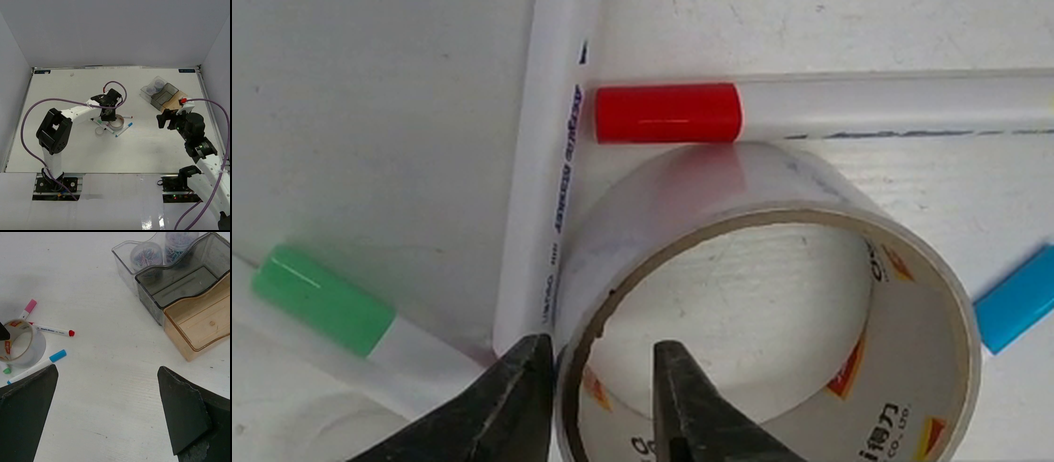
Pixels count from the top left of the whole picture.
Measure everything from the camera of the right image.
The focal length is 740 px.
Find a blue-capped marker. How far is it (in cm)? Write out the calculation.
Location: (1029, 297)
Endpoints: (1008, 272), (1043, 317)
Span in the image = sqrt((1043 - 1008)^2 + (317 - 272)^2) = 57 px
Physical span: about 1.4 cm
Depth = focal length * physical span / span in the image = 740 * 1.4 / 57 = 18.2 cm
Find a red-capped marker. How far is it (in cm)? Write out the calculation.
Location: (850, 110)
Endpoints: (867, 74), (869, 138)
Span in the image = sqrt((869 - 867)^2 + (138 - 74)^2) = 64 px
Physical span: about 1.4 cm
Depth = focal length * physical span / span in the image = 740 * 1.4 / 64 = 16.2 cm
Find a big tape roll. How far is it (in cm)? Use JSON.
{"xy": [897, 406], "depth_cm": 16.9}
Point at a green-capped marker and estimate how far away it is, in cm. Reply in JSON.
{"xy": [325, 303], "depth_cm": 16.4}
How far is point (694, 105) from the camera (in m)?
0.15
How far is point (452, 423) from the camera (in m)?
0.10
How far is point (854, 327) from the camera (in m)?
0.19
